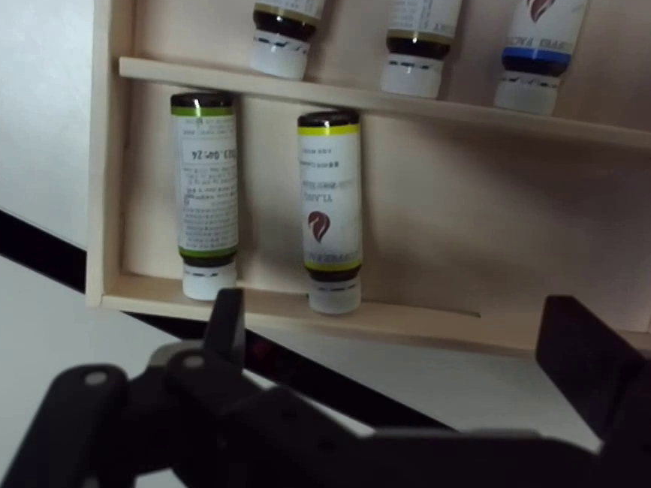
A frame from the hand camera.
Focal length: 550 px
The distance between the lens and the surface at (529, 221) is 24.5 centimeters.
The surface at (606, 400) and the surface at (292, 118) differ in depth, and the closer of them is the surface at (606, 400).
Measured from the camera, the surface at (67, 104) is 20.9 centimeters away.
